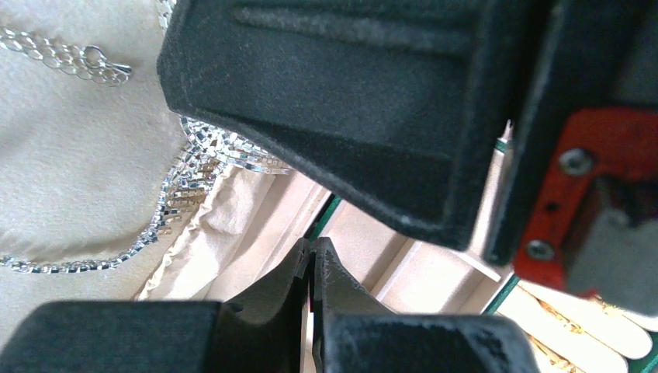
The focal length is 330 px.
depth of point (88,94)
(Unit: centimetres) Roughly 7.3 cm
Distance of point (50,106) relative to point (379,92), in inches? Roughly 2.7 in
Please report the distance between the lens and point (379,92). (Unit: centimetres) Roughly 4.6 cm
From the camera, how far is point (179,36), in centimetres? Roughly 6.5 cm
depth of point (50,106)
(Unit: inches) Roughly 2.7 in
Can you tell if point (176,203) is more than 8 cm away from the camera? Yes
